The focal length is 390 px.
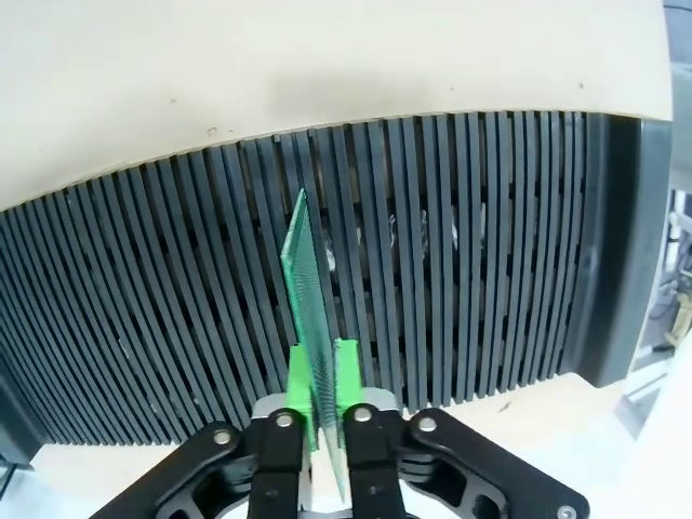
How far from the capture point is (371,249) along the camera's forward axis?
7.43 inches

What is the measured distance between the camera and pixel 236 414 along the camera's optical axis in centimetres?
22.5

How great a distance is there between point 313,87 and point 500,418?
10.77 inches

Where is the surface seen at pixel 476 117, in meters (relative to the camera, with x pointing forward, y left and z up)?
(0.166, -0.060, 0.070)

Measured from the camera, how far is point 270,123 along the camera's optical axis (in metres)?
0.179

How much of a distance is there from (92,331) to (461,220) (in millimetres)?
215

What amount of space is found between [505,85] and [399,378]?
6.97 inches

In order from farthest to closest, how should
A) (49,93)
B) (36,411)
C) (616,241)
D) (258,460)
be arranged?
(36,411) → (616,241) → (49,93) → (258,460)

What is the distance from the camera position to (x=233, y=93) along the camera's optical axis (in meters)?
0.171

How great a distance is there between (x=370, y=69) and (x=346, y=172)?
5.5 cm

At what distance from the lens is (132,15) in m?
0.145

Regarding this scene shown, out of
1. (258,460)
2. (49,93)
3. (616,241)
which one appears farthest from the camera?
(616,241)

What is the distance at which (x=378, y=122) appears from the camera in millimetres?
165

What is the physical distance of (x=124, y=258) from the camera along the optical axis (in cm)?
17.9

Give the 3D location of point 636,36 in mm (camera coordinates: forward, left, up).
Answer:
(170, -188, 151)

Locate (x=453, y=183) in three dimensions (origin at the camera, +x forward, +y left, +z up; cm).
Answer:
(18.3, -5.1, 4.1)

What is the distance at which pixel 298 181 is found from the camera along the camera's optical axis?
17.5 cm

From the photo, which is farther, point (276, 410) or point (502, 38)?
point (502, 38)

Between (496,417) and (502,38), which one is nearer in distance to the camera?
(502,38)

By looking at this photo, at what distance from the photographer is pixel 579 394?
288 mm

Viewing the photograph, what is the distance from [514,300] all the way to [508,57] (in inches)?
5.30

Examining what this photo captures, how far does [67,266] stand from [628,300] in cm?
32.7

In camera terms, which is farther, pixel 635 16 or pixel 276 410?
pixel 635 16
